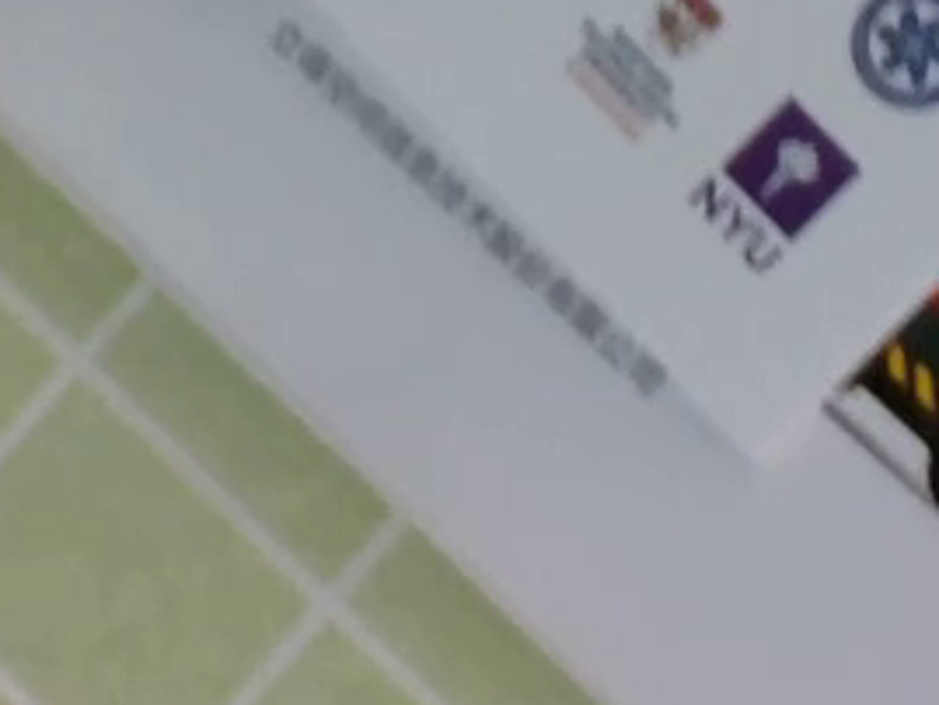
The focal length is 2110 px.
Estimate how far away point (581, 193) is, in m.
0.286
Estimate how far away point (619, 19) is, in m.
0.287
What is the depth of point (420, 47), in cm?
28.6
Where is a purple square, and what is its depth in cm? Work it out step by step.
Location: (787, 169)
Edges: (756, 205), (825, 135)
Size in the image = √((825 − 756)² + (205 − 135)²) = 98 px
Actual size ≈ 1.3 cm
Distance from the camera = focal length × actual size / size in the image = 2110 × 1.3 / 98 = 28.0 cm
